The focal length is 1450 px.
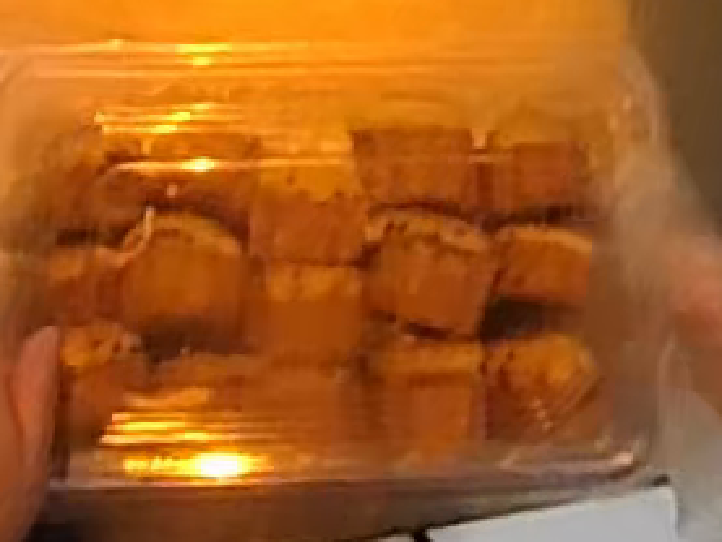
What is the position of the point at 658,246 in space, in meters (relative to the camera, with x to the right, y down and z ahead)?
(0.098, -0.008, 0.481)

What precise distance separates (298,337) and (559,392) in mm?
91

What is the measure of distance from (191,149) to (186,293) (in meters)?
0.05

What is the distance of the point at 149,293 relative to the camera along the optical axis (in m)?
0.50

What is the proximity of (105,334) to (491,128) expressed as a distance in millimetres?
156

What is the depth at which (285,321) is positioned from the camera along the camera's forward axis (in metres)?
0.50

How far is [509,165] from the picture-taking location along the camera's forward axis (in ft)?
1.71

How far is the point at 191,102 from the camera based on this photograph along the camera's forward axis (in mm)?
514

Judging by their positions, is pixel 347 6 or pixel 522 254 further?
pixel 347 6

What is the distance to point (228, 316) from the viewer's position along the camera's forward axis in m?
0.50

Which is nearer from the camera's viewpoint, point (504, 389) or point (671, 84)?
point (504, 389)

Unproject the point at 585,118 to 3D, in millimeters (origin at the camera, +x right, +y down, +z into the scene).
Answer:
(80, -55, 523)

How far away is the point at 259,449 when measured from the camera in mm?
499

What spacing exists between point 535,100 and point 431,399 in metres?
0.12

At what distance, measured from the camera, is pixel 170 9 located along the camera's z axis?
58.3cm

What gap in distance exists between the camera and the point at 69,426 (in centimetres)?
48.9

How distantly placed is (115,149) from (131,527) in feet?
0.46

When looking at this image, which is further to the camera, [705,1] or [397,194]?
[705,1]

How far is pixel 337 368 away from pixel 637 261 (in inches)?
4.24

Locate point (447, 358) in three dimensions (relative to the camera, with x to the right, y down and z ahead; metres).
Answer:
(0.030, 0.030, 0.502)

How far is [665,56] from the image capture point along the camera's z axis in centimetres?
63.9
